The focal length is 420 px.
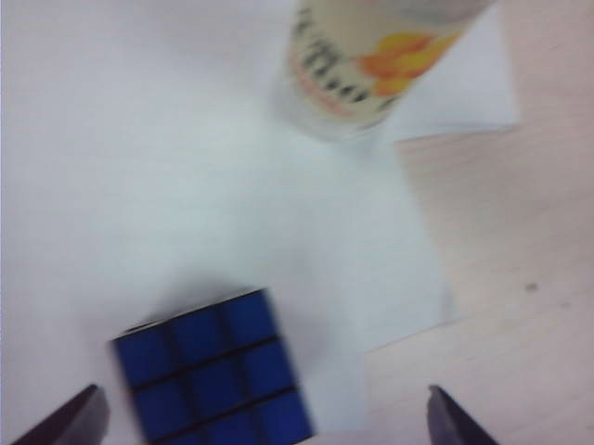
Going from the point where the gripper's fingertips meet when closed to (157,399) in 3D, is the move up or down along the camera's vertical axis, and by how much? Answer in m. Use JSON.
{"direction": "down", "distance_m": 0.022}

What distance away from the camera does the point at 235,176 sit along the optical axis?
21.7cm

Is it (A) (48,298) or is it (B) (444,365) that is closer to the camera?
(A) (48,298)

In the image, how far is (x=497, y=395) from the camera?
232 mm

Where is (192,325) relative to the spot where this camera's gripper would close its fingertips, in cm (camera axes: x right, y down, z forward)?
(-3.1, -0.2, 5.5)

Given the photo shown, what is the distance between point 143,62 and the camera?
214mm

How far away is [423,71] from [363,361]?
142 millimetres

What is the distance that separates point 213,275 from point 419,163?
13.0cm

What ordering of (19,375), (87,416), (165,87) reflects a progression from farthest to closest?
(165,87) > (19,375) > (87,416)

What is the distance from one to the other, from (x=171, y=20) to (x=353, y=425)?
22.8cm

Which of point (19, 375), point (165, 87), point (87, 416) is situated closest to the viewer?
point (87, 416)

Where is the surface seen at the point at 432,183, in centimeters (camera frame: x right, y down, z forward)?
(7.3, -2.3, 24.1)

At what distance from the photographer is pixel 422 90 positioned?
0.25 meters

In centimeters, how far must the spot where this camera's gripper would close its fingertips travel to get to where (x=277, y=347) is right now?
6.0

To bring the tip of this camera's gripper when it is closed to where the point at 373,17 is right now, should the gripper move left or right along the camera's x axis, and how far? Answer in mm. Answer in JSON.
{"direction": "right", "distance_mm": 31}

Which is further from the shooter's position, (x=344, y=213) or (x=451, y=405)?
(x=344, y=213)

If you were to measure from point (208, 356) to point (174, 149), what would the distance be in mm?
109

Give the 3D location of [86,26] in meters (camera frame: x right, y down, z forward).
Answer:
(-0.109, -0.098, 0.211)

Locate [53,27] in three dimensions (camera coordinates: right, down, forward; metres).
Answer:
(-0.123, -0.097, 0.207)

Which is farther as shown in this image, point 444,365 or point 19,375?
point 444,365

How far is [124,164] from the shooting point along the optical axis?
0.676 ft

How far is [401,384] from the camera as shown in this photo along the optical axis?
22.1 centimetres

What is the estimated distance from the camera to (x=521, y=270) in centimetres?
24.5

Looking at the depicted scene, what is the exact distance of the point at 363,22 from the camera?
0.14 meters

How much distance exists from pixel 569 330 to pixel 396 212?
12.4 cm

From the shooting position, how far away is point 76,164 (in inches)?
7.93

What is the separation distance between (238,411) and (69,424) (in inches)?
3.09
